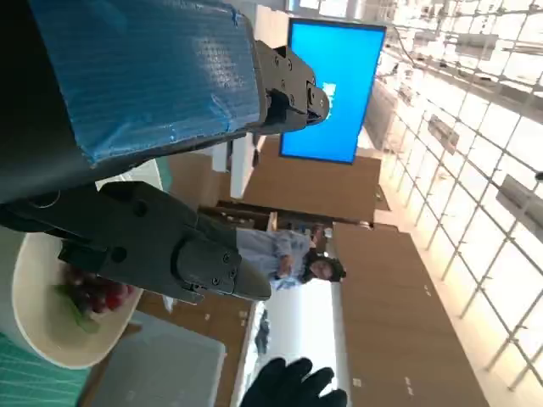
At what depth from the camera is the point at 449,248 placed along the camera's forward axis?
3.518 meters

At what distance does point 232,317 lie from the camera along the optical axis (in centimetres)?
236.8

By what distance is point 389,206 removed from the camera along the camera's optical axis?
14.296 ft

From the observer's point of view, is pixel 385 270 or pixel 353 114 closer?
pixel 353 114

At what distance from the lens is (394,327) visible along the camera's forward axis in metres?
2.370

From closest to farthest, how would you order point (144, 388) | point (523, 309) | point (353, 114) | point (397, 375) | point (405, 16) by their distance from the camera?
point (144, 388)
point (353, 114)
point (397, 375)
point (523, 309)
point (405, 16)

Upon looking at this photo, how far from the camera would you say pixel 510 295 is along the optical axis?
8.826ft

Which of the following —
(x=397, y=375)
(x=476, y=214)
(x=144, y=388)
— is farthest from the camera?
(x=476, y=214)

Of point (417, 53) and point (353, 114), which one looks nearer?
point (353, 114)

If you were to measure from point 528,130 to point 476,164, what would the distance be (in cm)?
61.8

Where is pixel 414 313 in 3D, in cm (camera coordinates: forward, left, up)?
(250.7, -109.2, -81.7)

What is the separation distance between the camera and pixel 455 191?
3.663 meters

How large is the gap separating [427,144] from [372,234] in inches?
69.71

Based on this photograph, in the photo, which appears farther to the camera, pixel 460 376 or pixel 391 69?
pixel 391 69

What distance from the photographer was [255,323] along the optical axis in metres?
2.420

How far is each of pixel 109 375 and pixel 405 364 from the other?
181.9 centimetres

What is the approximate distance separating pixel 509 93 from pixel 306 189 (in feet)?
7.166

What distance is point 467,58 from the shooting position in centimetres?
376.6

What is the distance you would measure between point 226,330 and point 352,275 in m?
1.175

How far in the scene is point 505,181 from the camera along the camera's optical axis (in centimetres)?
291.5

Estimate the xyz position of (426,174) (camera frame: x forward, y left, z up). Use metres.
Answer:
(4.272, -2.011, 0.405)

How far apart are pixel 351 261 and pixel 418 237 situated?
137.4 cm

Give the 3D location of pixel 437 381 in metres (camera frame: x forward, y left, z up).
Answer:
(2.038, -1.033, -1.092)
